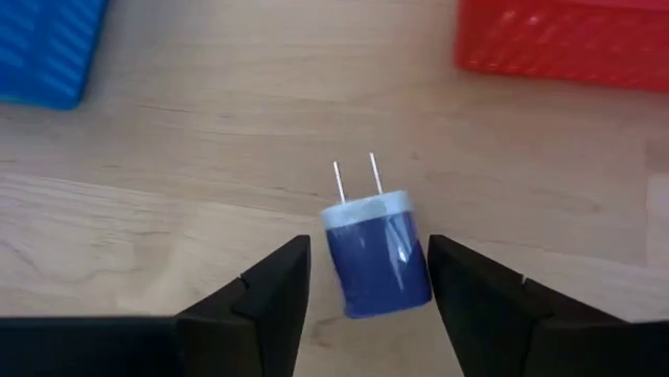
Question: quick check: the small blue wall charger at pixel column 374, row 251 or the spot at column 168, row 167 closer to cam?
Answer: the small blue wall charger at pixel column 374, row 251

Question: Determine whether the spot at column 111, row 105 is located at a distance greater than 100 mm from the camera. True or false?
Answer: true

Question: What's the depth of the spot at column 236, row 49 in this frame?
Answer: 148 mm

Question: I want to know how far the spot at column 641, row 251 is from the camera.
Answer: 121 mm

